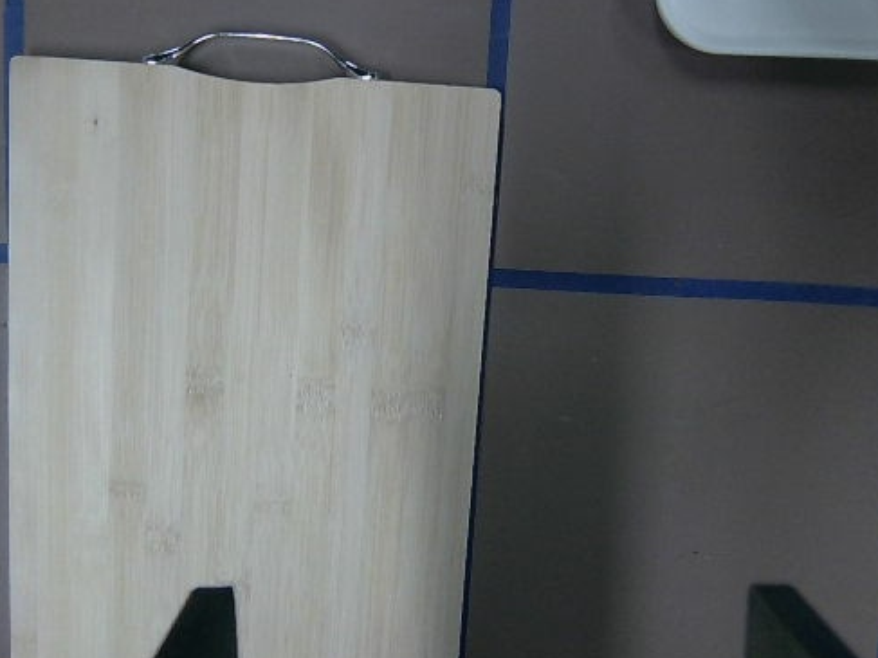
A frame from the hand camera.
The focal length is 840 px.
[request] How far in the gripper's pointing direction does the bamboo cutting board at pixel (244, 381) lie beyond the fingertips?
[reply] About 271 millimeters.
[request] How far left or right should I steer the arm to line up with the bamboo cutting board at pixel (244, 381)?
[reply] Left: 105 millimeters.
